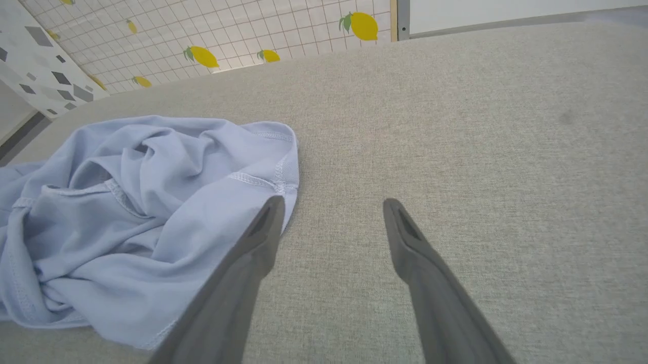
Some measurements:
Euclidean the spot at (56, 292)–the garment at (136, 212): 0.094 metres
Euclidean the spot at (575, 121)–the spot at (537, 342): 0.183 metres
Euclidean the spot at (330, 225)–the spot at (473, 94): 0.191 metres
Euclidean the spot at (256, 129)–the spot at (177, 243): 0.128 metres
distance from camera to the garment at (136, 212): 0.195 metres
